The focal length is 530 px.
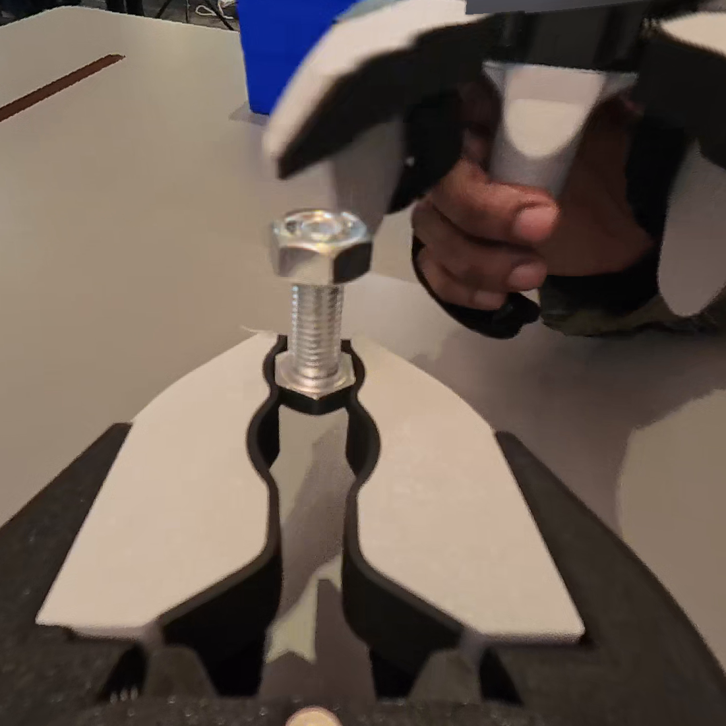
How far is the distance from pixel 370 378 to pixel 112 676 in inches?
2.70

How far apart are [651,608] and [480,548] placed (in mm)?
21

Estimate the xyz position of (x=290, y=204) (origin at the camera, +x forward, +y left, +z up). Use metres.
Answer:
(0.379, 0.054, 0.112)

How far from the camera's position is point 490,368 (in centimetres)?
28.3

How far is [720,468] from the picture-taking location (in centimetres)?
25.3

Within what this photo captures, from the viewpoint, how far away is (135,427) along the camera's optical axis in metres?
0.090

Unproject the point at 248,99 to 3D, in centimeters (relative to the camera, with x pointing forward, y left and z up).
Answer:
(51.3, 11.3, 25.2)

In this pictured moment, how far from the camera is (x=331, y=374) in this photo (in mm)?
109

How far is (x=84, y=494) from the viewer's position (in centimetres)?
7.6

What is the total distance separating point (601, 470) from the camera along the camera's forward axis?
9.55 inches

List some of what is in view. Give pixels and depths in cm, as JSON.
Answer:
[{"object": "nut", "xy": [314, 380], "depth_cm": 10.7}, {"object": "grey tabletop", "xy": [70, 295], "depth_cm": 28.2}]

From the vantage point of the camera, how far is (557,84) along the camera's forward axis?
0.164 meters

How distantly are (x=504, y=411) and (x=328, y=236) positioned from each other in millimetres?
191

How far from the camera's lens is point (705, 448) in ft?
0.855
